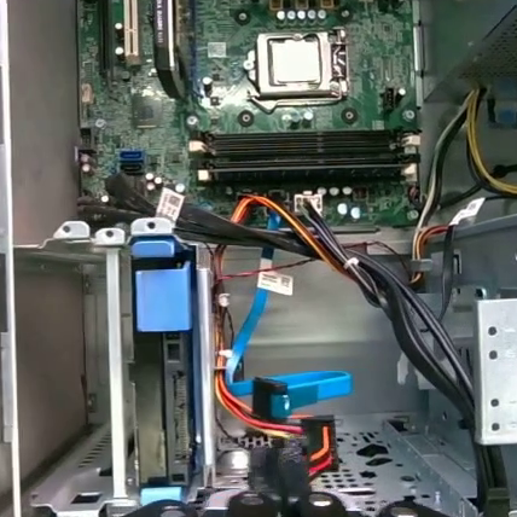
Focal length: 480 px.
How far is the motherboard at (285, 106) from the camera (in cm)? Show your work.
Real size ~ 24.1 cm
Edges: (81, 106), (416, 106)
Size in the image = 416 - 81 = 335 px
Distance = focal length * real size / size in the image = 480 * 24.1 / 335 = 34.5 cm
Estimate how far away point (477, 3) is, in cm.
26.9
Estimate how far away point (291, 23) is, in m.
0.34
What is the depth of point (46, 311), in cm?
28.5
